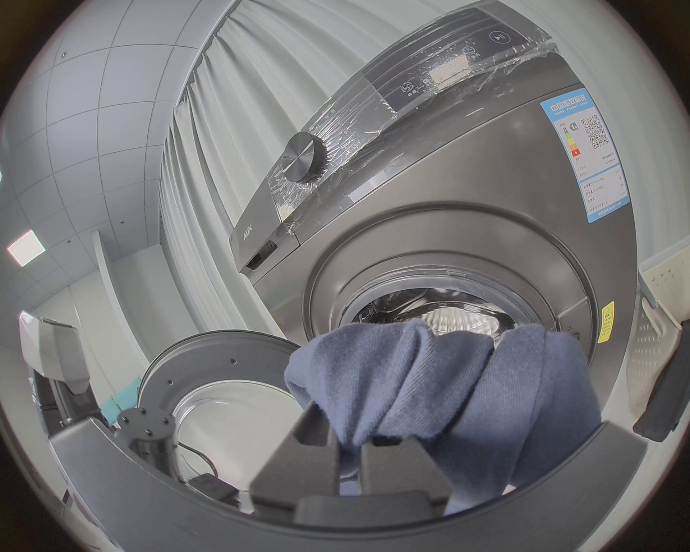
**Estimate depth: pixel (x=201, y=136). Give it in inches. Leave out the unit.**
36.2

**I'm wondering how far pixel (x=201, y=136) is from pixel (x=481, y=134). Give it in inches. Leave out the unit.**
64.9

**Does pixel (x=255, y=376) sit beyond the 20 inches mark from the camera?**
No

